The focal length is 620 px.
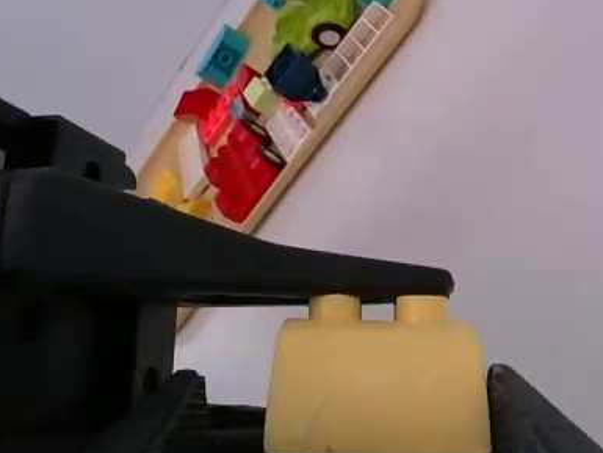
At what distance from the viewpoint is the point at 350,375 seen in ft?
0.31

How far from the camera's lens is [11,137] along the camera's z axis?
0.14 m

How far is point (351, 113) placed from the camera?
45.6 centimetres

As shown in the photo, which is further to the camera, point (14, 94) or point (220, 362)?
point (14, 94)

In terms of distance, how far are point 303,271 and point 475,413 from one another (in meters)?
0.04

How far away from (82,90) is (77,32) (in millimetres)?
75

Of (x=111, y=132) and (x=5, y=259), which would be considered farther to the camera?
(x=111, y=132)

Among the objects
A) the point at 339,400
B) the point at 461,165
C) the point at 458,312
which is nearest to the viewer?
the point at 339,400

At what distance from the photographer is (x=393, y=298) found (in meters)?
0.12

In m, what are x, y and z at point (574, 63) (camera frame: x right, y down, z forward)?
(0.144, -0.086, 0.311)

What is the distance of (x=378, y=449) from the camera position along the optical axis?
0.09 m

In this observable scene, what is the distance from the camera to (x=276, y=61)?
1.527ft

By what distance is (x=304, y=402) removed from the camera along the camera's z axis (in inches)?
3.66

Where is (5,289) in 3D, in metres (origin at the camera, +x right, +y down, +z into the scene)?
(-0.050, 0.010, 0.107)

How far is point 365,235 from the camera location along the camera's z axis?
0.39 metres

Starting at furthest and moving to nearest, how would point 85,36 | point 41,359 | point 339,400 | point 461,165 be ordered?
point 85,36, point 461,165, point 41,359, point 339,400

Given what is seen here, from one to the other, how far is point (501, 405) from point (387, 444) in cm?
1.7

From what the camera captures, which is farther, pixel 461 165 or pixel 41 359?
pixel 461 165

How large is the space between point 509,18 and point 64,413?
33.9 cm

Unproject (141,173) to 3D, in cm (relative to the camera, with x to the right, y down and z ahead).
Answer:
(-19.2, -6.5, 75.0)

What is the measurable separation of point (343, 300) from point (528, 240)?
0.697 feet

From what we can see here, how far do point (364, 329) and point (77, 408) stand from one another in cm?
5.9

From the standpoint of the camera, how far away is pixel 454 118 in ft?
1.21
